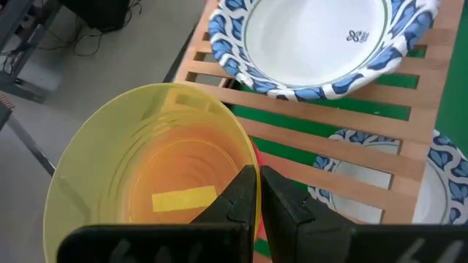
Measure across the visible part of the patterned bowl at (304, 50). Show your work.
Physical span ≈ 15.0 cm
Edges: (212, 50), (407, 50)
Span in pixels = 407 − 212 = 195 px
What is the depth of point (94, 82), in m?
2.029
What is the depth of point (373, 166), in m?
0.179
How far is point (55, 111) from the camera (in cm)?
215.3
